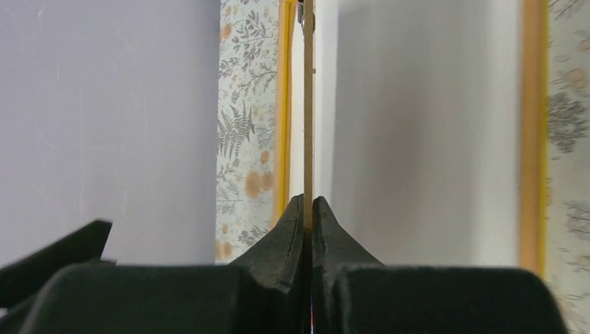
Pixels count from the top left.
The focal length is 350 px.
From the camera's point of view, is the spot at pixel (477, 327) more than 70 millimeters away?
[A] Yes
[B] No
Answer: B
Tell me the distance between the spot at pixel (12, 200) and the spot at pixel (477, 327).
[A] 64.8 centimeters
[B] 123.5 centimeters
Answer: A
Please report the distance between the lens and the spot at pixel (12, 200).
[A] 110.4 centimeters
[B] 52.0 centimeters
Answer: B
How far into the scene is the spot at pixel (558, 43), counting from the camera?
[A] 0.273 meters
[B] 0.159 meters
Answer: A
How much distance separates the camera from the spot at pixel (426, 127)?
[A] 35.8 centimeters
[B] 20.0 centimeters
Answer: A
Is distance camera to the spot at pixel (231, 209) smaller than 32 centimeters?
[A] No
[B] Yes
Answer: A
